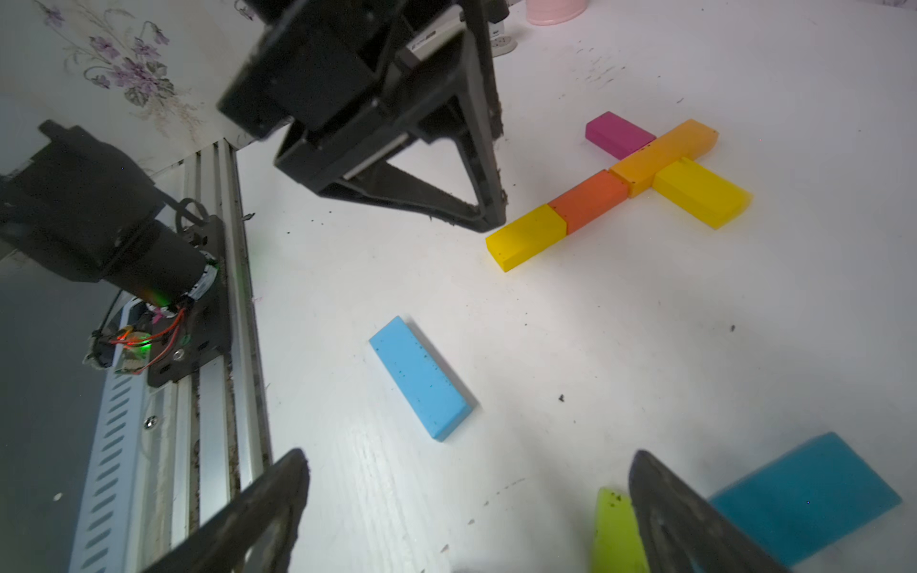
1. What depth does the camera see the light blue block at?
about 8.5 inches
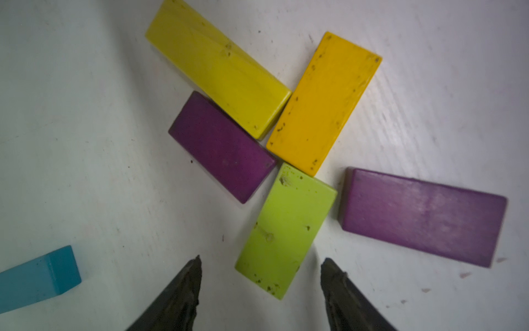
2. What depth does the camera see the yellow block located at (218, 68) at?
about 3.9 inches
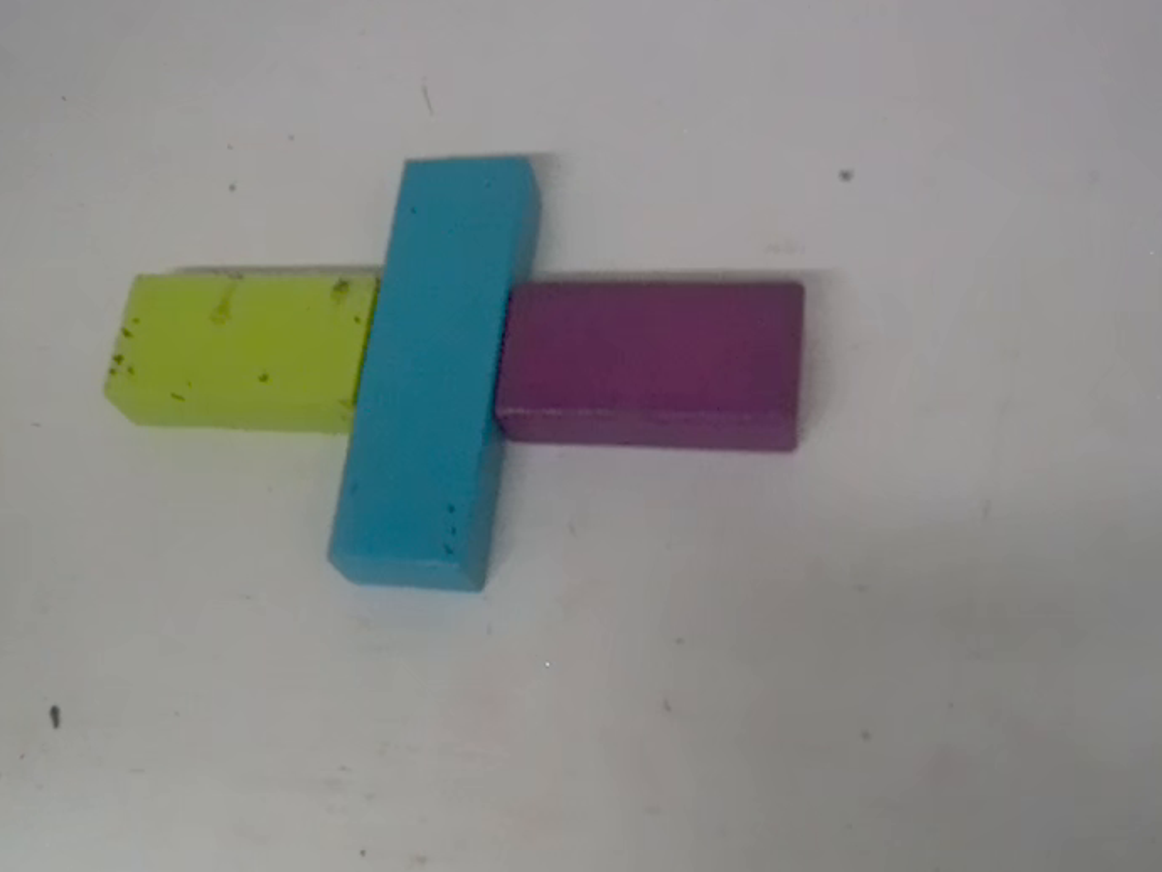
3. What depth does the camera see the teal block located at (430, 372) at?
about 9.3 inches
